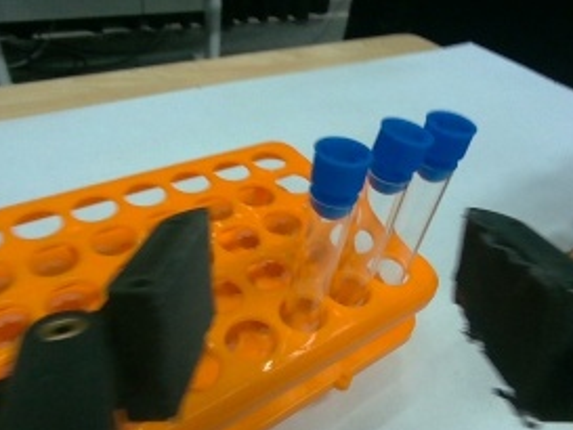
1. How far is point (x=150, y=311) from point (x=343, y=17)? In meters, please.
2.92 m
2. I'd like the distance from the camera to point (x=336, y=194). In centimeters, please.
13 cm
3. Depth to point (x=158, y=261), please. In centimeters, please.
8 cm
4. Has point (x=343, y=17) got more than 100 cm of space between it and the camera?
Yes
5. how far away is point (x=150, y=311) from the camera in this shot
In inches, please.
3 in
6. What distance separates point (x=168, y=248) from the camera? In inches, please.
3 in
